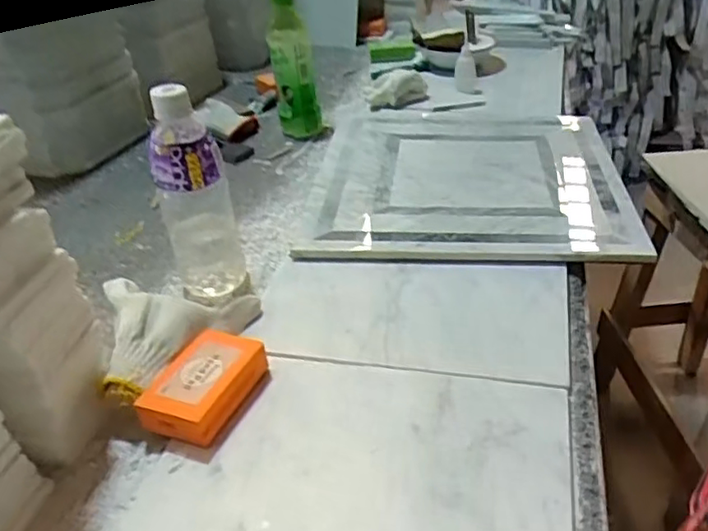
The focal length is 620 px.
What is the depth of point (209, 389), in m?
0.49
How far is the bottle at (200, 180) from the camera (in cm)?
60.7
